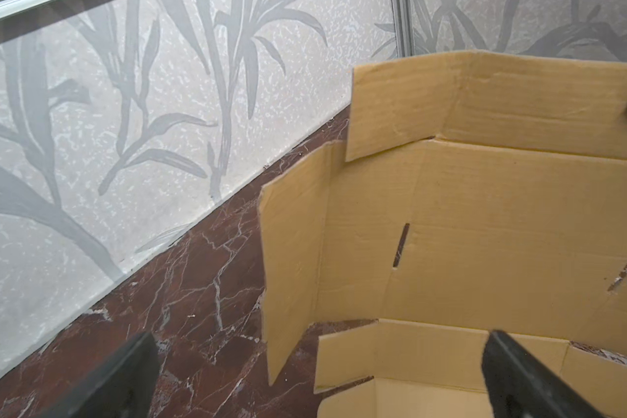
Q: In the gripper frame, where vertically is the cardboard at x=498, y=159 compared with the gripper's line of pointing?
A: 1.3 centimeters up
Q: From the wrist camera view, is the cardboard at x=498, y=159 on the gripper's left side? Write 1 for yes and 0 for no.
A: 0
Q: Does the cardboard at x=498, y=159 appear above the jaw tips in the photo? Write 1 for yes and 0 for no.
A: 1
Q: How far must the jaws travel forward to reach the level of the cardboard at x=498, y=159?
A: 8.9 centimeters
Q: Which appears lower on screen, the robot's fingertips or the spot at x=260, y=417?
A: the spot at x=260, y=417
